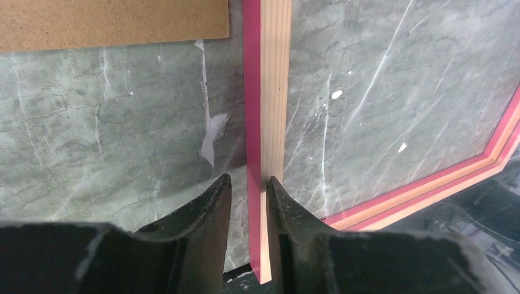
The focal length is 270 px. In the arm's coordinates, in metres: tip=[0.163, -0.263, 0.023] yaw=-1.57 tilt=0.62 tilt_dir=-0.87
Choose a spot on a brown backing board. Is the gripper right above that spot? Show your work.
Brown backing board: pixel (46, 24)
Where the gripper would land: (237, 166)
Error right in the picture ~ -0.071 m
Error up in the picture ~ 0.081 m
Picture right, in the arm's axes = (cos(yaw), sin(yaw)) = (cos(-1.57), sin(-1.57)) = (0.001, -1.000)
Picture up, in the arm's axes = (-sin(yaw), cos(yaw)) = (1.000, 0.001)
Move = error right * picture right + error up * picture up = -0.071 * (0.001, -1.000) + 0.081 * (1.000, 0.001) = (0.081, 0.071) m
Target = tip + move = (0.163, -0.263) + (0.081, 0.071) = (0.244, -0.192) m
Distance to move = sqrt(0.081**2 + 0.071**2) = 0.108 m
Lined up (within 0.02 m)? 0.108 >= 0.02, so no
